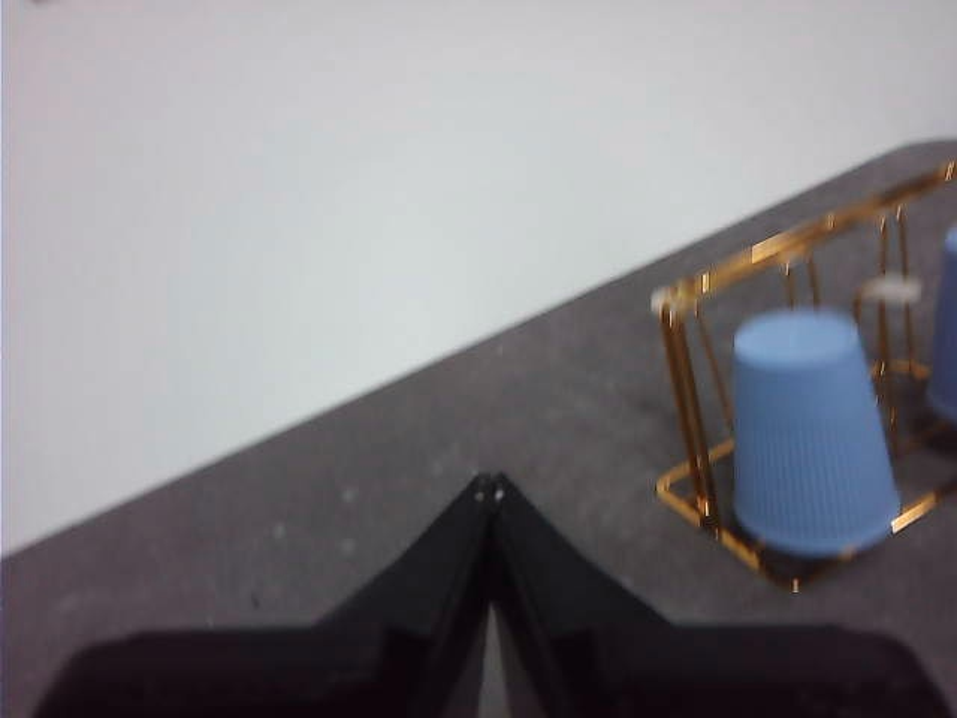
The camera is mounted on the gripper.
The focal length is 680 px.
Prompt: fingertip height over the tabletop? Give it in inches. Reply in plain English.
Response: The drop is 9.6 inches.

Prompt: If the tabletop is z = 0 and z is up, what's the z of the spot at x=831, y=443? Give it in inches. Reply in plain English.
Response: Its height is 4.1 inches.

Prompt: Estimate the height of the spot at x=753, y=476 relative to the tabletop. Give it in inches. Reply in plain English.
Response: It's 3.2 inches up.

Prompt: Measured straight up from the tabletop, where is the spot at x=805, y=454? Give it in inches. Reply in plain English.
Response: Its height is 3.9 inches.

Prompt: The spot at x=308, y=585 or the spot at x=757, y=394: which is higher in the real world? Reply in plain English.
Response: It's the spot at x=757, y=394.

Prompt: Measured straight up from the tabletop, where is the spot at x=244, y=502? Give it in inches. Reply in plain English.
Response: It's 0.0 inches up.

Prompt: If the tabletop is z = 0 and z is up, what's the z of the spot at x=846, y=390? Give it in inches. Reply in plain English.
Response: Its height is 5.0 inches.

